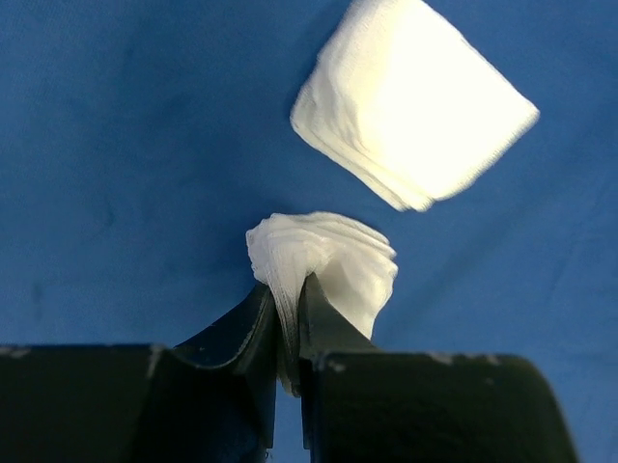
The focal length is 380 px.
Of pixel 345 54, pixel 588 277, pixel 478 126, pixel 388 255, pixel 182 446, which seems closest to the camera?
pixel 182 446

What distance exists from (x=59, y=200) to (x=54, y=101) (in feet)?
0.11

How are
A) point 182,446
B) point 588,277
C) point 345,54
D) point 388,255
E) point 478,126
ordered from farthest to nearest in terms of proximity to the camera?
1. point 588,277
2. point 388,255
3. point 478,126
4. point 345,54
5. point 182,446

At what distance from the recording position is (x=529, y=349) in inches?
8.91

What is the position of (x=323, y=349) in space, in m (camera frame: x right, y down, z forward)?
(0.003, 0.022, 0.074)

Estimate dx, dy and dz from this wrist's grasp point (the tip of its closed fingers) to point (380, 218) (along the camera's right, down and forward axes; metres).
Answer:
(0.037, -0.025, 0.013)

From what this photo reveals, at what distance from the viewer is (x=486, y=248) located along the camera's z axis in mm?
184

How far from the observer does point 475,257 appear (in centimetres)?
18.4

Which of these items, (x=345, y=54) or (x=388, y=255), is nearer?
(x=345, y=54)

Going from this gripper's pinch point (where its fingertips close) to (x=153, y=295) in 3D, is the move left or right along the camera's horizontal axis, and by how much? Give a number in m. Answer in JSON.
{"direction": "left", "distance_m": 0.057}

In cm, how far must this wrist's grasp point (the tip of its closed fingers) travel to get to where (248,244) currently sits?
2.3

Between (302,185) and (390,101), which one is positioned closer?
(390,101)

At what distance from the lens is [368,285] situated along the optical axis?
0.513ft

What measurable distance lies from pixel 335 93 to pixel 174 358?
0.10 metres

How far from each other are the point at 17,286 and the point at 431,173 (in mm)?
160

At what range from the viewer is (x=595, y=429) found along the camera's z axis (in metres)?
0.28

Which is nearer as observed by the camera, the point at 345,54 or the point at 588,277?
the point at 345,54

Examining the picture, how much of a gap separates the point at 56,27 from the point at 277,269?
0.10 meters

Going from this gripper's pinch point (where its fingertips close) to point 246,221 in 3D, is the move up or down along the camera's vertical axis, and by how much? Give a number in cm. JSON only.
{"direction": "up", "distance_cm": 2.3}

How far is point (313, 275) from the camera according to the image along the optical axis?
13.6 cm

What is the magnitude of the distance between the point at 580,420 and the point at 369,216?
252 millimetres

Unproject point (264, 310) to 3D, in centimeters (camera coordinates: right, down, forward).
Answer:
(-1.1, 2.0, 10.0)

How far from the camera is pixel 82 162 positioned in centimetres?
12.6

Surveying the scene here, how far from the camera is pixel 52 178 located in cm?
12.6

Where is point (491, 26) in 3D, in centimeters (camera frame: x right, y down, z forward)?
(6.8, -7.7, 13.8)

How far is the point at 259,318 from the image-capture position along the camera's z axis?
0.310 feet

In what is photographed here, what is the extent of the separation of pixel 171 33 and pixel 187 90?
17mm
